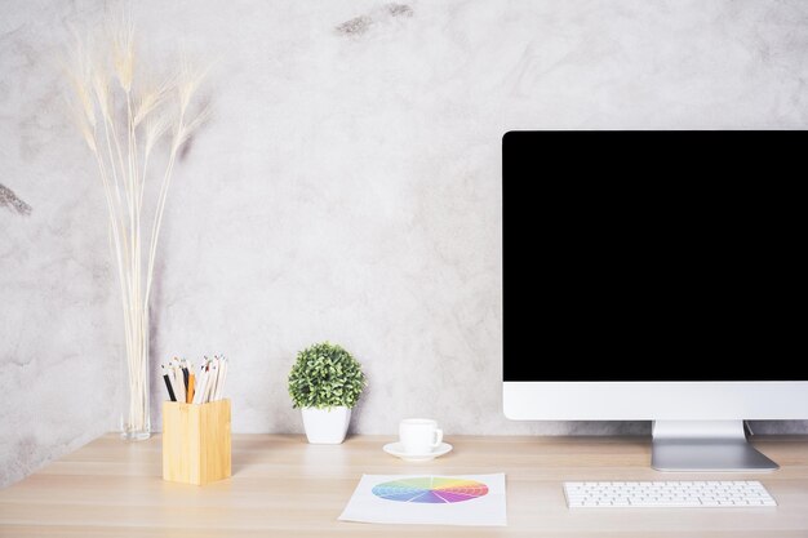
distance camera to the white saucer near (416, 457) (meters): 1.65
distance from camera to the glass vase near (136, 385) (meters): 1.79
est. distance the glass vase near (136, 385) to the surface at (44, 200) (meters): 0.35
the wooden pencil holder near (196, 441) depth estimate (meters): 1.56
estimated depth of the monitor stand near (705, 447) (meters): 1.65
